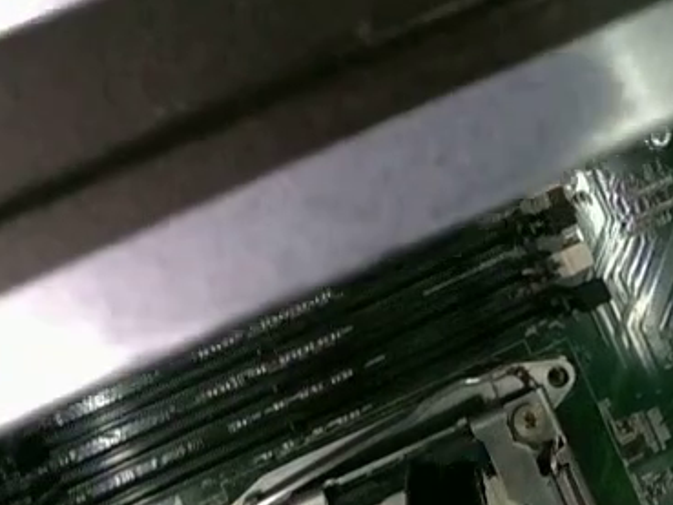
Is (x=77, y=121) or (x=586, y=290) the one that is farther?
(x=586, y=290)

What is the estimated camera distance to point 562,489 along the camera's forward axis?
0.18 metres

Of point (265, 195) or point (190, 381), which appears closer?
point (265, 195)

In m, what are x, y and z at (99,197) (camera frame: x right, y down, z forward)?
(-0.012, -0.003, 0.039)

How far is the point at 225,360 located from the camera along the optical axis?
0.616 ft

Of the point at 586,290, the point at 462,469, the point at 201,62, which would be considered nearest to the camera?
the point at 201,62

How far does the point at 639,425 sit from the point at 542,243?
0.06 m

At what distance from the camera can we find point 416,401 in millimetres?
187

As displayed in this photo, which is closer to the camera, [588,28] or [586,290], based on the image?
[588,28]

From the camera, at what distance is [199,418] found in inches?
7.42

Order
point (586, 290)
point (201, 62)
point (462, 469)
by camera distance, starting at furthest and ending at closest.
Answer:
point (586, 290) → point (462, 469) → point (201, 62)

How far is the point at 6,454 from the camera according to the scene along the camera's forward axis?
18.0 cm

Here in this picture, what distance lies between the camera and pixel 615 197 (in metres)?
0.19

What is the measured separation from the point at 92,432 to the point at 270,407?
0.146 ft

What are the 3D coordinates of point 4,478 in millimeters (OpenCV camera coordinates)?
(-77, 52, 178)

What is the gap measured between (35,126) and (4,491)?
164 millimetres

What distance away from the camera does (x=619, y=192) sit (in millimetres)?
189

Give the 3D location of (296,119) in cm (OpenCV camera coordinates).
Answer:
(-0.2, -0.7, 3.9)

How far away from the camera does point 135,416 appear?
0.618ft

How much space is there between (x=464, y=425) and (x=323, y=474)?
1.48 inches

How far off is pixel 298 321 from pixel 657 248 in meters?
0.10

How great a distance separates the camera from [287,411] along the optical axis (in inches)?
7.42

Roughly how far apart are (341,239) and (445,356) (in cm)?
15.2
